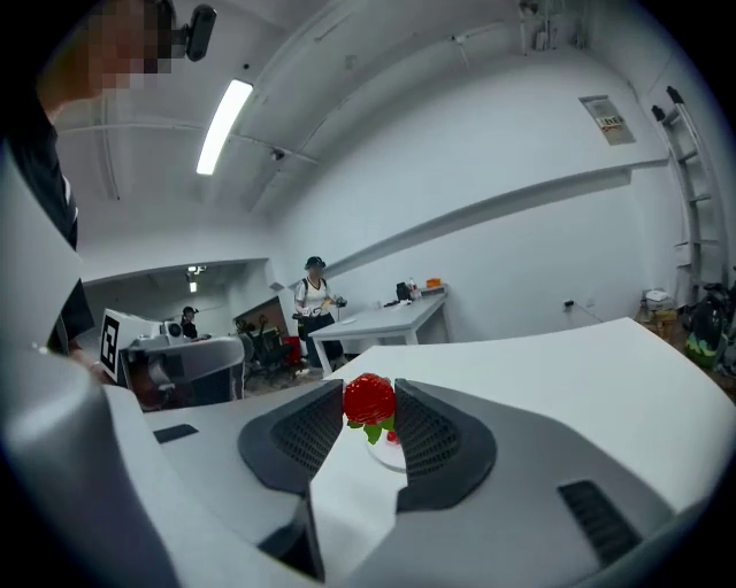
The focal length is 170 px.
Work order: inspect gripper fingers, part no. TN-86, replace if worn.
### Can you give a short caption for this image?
Gripper holding a red object above a white table

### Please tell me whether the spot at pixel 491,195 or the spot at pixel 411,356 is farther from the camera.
The spot at pixel 491,195.

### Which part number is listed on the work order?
TN-86

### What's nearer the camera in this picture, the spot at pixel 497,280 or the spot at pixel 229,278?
Should be the spot at pixel 497,280.

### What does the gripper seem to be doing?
It seems to be picking up or placing a red object with green at its base over a white table.

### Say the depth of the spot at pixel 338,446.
The camera is 0.23 metres from the spot at pixel 338,446.

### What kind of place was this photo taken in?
It's a white-walled indoor workspace with white tables and a ladder against the wall.

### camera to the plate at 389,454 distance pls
Roughly 0.19 metres from the viewpoint.

